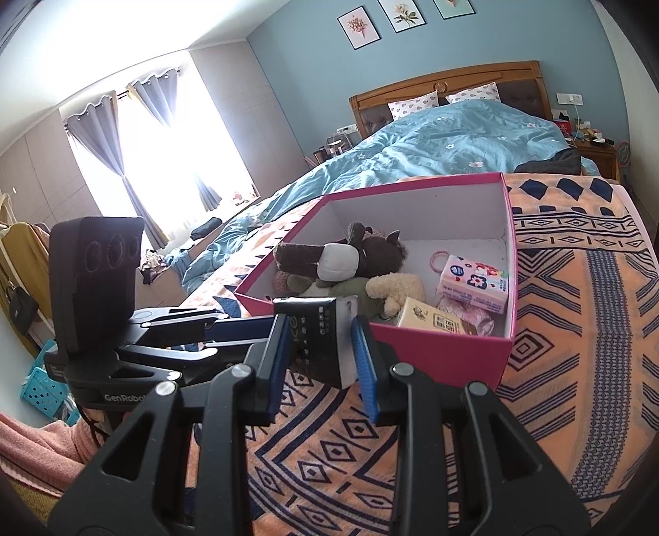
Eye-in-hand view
**Question:** Is it the case that point (424, 71) lies farther from the camera than point (226, 59)?
**Answer:** no

**Question:** Please compute the straight-line distance between point (115, 257) and point (222, 129).
**Answer:** about 2.69 meters

**Question:** For point (222, 129) and point (467, 392), how much farther from the camera is the first?
**Answer:** about 2.21 meters

**Question:** Is point (259, 277) or is point (115, 257) the farther one from the camera?
**Answer:** point (259, 277)

**Question:** From this vantage point, how far off is point (174, 103)?
**Answer:** about 1.99 meters

